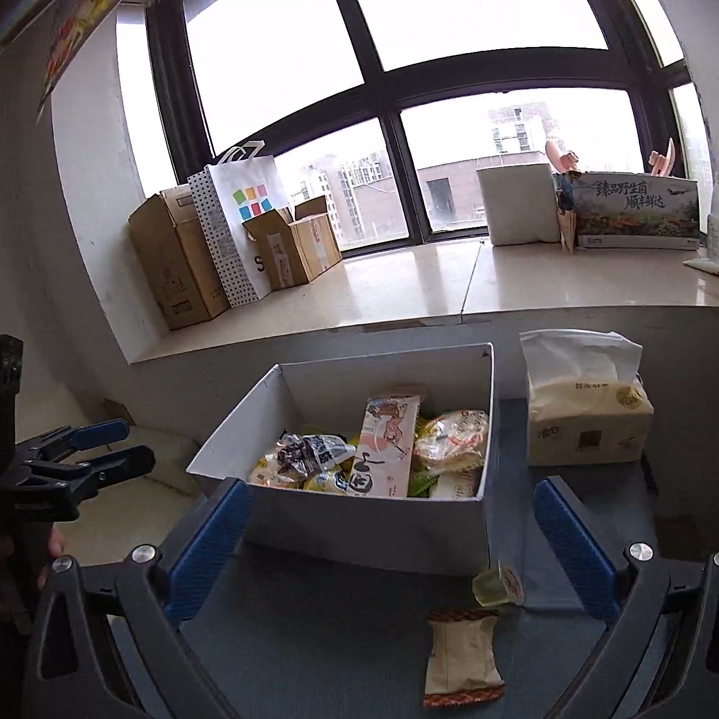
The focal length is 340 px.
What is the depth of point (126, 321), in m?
0.759
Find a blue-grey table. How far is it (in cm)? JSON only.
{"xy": [313, 635], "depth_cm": 24.1}
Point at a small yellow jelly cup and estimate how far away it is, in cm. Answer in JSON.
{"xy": [498, 586], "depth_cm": 21.9}
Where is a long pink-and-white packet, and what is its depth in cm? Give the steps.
Pixel: (387, 448)
Edges: (358, 441), (412, 448)
Apparent size = √((412 - 358)² + (448 - 441)²) = 54 px
Real size ≈ 5.6 cm
Depth = focal length · real size / apparent size = 340 · 5.6 / 54 = 35.3 cm
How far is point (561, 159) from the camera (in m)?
0.601
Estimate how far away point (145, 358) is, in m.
0.742
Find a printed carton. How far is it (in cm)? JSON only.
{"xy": [636, 213], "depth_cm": 47.6}
